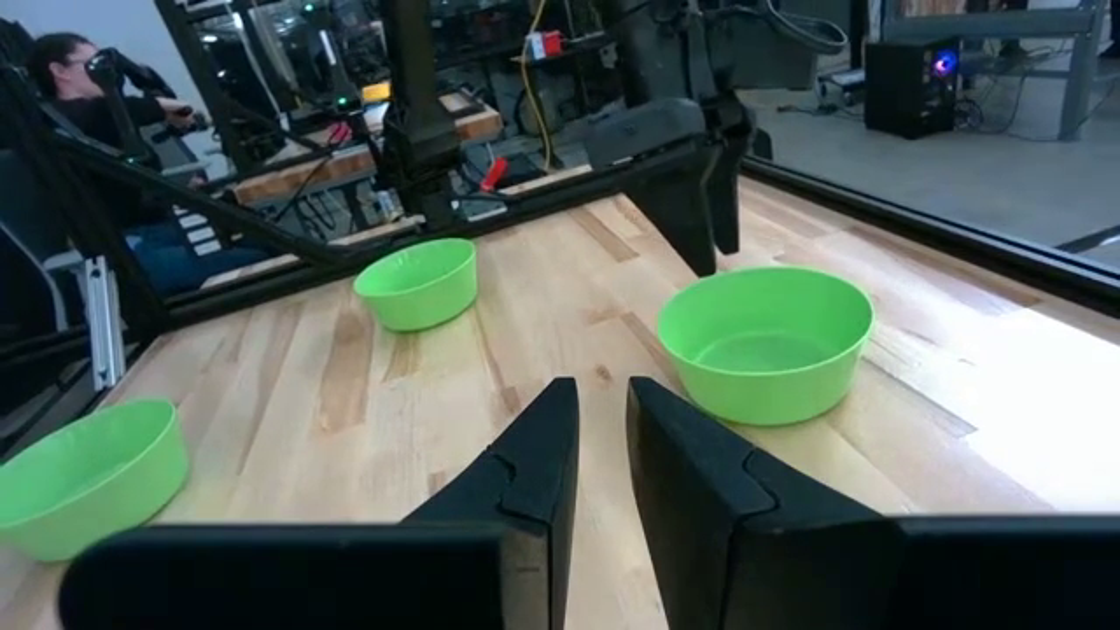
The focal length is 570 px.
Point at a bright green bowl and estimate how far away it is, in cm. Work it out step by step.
Pixel: (413, 303)
Endpoints: (368, 304), (474, 269)
Span in the image = √((474 − 368)² + (304 − 269)²) = 112 px
Physical span ≈ 9.8 cm
Depth = focal length × physical span / span in the image = 570 × 9.8 / 112 = 49.9 cm
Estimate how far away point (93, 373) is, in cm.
60.0
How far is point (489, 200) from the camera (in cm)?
74.5
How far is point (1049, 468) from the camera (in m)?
0.25
